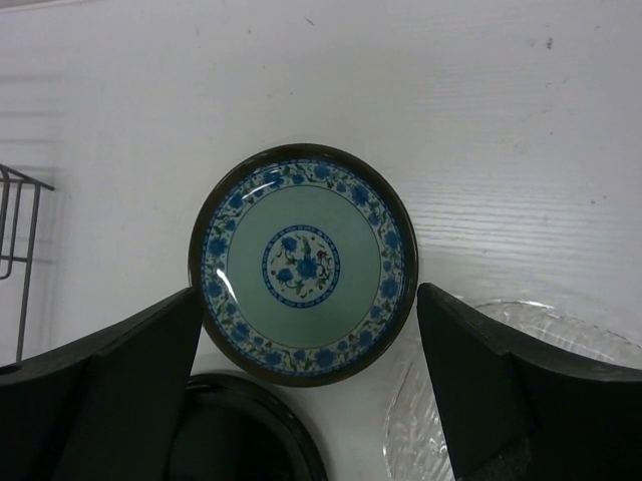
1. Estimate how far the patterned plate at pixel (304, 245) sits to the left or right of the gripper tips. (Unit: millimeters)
7 millimetres left
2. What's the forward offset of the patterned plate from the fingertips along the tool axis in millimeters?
85 millimetres
